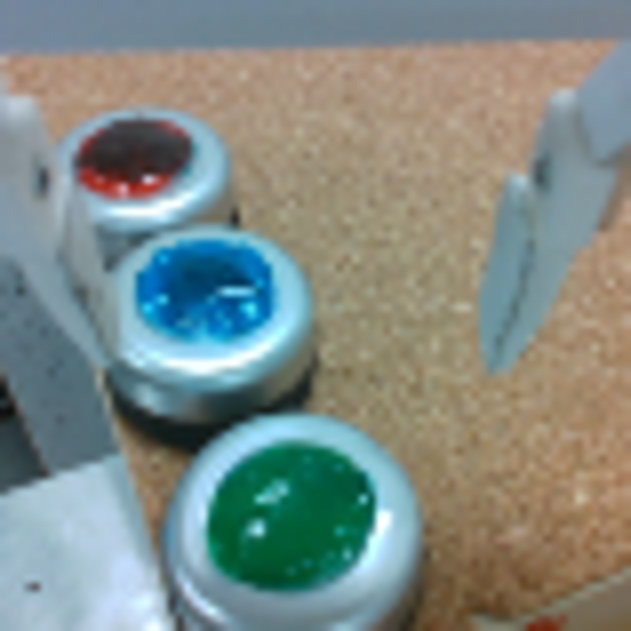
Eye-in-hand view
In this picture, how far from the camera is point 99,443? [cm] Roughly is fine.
I'd say 156cm.
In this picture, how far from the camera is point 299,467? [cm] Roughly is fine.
I'd say 21cm.
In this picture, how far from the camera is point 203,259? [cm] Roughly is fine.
I'd say 26cm.
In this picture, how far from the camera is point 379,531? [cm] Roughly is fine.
I'd say 21cm.
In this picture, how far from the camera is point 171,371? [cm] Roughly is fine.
I'd say 24cm.
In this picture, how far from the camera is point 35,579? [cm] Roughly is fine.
I'd say 70cm.
